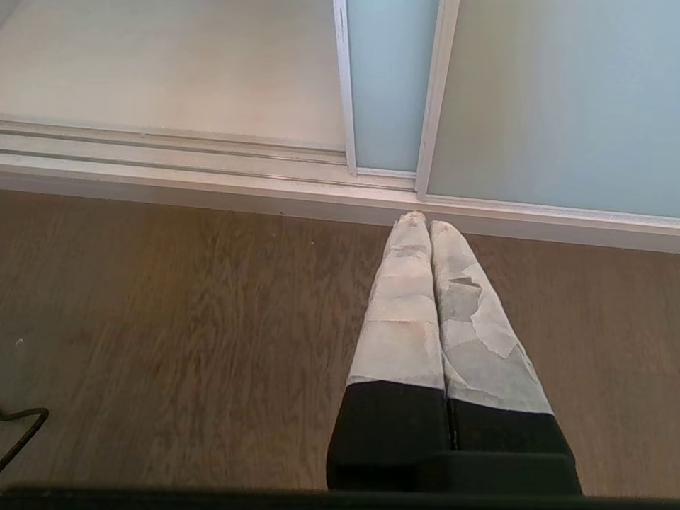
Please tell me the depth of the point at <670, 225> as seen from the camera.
Approximately 68.6 cm.
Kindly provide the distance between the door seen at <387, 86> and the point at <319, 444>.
Approximately 50.8 cm.
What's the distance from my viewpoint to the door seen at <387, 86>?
Approximately 58.6 cm.
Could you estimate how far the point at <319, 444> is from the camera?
Approximately 66.3 cm.
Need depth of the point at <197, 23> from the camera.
Approximately 94.4 cm.
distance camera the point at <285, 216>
Approximately 82.9 cm.
